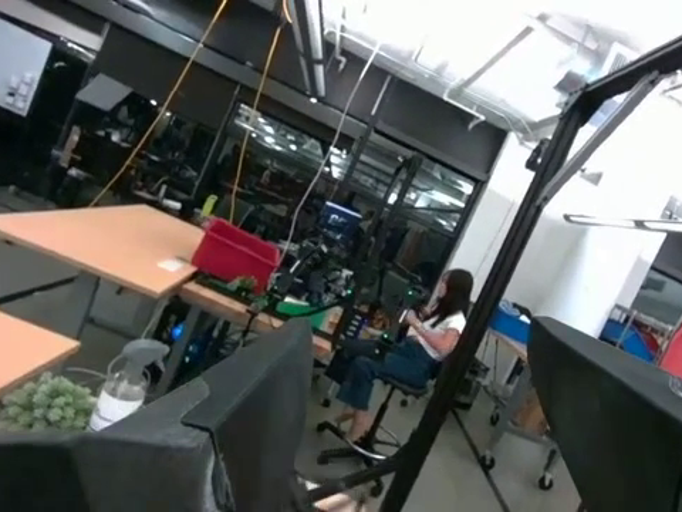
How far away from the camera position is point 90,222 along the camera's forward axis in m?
2.623

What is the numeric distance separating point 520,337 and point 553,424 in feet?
14.928

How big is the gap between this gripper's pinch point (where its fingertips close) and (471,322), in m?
0.872

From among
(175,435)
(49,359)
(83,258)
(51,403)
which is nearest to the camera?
(175,435)

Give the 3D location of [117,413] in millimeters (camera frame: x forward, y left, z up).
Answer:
(875, 411, -290)

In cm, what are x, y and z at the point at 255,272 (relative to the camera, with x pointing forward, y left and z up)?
(273.8, 49.6, -9.6)

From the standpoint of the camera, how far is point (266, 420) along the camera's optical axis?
7.6cm

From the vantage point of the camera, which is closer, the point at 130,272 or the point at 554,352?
the point at 554,352

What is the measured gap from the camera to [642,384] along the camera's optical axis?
67 millimetres

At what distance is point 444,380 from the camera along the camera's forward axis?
3.121 feet

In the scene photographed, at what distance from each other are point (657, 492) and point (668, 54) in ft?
2.602

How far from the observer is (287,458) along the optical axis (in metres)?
0.088

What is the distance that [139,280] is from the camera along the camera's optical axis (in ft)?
6.912

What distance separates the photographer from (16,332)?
1.251 meters

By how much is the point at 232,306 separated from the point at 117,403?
1.579 m

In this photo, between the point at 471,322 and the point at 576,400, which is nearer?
the point at 576,400

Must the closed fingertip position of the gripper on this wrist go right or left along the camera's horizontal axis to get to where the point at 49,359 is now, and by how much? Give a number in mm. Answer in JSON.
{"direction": "left", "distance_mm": 742}

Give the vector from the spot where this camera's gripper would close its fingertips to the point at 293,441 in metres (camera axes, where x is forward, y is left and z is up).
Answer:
(-0.017, 0.028, -0.016)

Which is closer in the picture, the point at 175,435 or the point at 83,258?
the point at 175,435

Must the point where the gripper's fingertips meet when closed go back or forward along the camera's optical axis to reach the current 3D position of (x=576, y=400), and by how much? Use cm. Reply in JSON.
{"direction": "back", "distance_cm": 2.7}

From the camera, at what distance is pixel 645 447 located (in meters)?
0.062

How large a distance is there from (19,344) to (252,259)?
158.2 centimetres

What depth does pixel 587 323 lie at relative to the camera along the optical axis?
4.691 m

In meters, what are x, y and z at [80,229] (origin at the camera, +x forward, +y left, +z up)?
(2.417, 1.308, 0.132)

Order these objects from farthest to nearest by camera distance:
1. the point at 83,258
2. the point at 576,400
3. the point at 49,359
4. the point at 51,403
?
1. the point at 83,258
2. the point at 49,359
3. the point at 51,403
4. the point at 576,400
